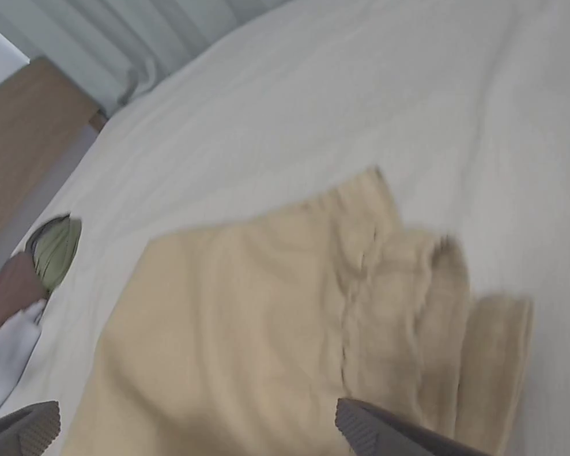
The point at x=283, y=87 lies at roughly 0.40 m from the camera.
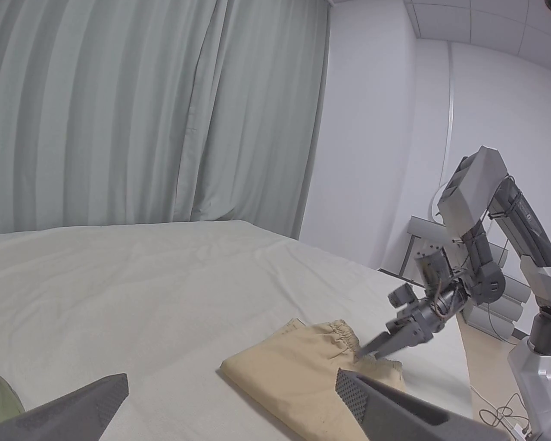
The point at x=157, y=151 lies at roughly 1.12 m from the camera.
